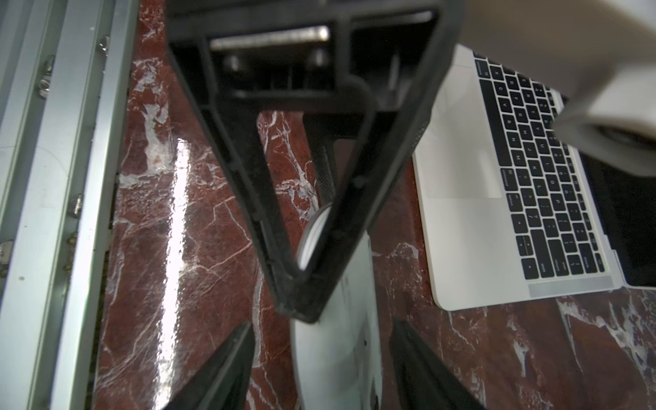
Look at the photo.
(1) Which side of the image centre has room free of the keyboard located at column 557, row 241, left or right?
Solution: Left.
(2) If the keyboard located at column 557, row 241 were knocked straight sideways toward the closer of the photo's left and right edges, which edge would it head for, left or right?
Solution: Right.
